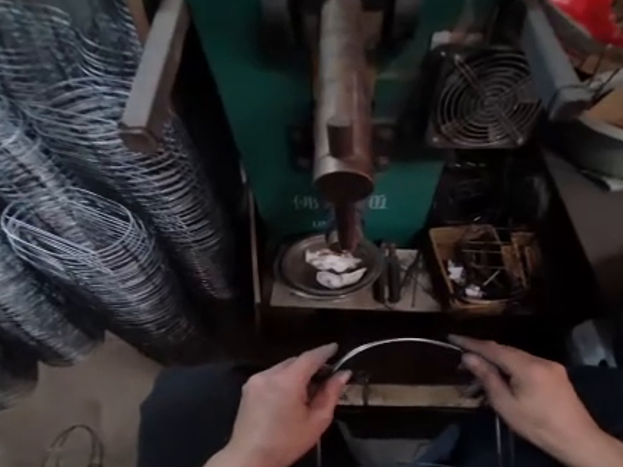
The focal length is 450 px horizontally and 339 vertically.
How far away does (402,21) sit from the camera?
1.622ft

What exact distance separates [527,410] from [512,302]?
0.547 metres

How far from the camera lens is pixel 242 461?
0.992ft

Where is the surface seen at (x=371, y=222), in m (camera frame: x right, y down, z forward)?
(0.130, -0.027, 0.969)

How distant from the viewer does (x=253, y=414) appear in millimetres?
326

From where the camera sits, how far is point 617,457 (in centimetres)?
29.6

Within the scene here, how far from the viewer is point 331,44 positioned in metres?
0.405

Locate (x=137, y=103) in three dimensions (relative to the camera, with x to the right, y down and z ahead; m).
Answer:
(-0.158, -0.153, 0.446)

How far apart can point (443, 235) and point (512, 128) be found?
14.68 inches

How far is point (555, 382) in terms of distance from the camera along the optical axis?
33.6 cm

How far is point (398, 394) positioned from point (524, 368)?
0.563 metres

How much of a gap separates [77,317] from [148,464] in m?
0.688

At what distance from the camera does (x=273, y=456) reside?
0.308 metres

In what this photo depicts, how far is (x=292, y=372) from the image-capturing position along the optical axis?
34.6 cm

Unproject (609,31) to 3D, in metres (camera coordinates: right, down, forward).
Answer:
(0.340, -0.300, 0.545)

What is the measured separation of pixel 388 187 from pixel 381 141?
17.6 cm

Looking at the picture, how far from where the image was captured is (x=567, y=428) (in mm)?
312
